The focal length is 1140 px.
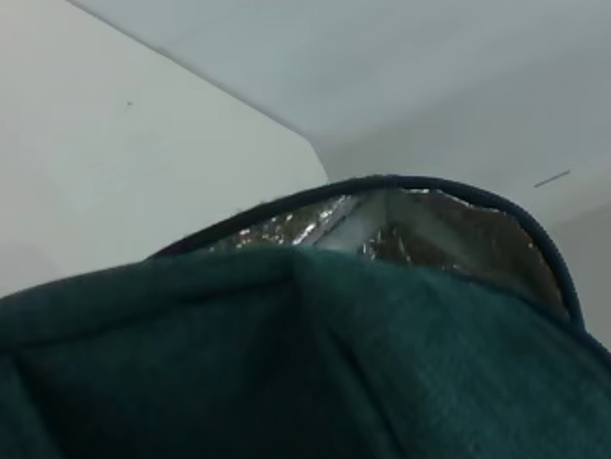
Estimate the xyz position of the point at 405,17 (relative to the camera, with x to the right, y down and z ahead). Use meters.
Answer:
(0.060, -0.127, 0.684)

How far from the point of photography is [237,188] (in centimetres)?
66.6

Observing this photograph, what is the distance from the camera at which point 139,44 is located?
0.602m

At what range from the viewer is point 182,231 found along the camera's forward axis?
1.854 ft

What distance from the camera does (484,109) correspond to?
0.915 m

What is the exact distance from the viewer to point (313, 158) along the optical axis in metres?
0.841

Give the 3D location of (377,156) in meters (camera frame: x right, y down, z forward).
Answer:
(0.060, -0.061, 0.944)

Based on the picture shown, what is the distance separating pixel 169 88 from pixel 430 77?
243mm

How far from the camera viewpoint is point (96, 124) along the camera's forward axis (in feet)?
1.702

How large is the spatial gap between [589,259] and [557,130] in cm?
52.2

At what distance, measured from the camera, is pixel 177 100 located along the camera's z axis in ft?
2.053

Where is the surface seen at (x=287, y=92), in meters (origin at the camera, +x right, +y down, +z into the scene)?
(-0.012, -0.089, 0.740)

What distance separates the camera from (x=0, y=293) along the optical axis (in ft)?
1.297

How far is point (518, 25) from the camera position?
0.760m

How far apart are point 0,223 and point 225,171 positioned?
253 millimetres

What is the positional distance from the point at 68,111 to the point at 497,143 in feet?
1.963
